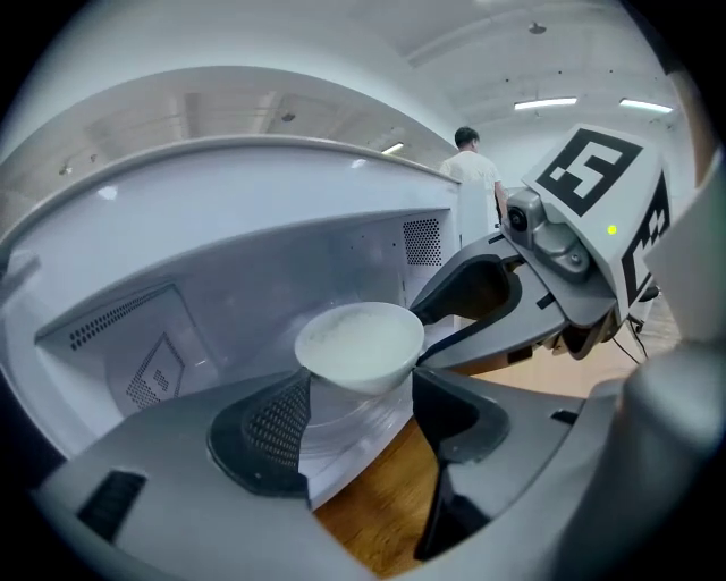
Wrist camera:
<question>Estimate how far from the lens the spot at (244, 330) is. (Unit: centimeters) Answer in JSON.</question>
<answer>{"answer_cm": 27.3}</answer>
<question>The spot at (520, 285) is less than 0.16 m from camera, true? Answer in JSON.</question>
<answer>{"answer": true}</answer>
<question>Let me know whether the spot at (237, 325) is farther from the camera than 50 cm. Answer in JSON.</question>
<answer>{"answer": false}</answer>
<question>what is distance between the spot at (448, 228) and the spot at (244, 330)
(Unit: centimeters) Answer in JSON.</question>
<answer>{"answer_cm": 35.7}</answer>
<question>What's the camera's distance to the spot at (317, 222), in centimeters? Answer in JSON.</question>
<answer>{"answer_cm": 6.6}</answer>
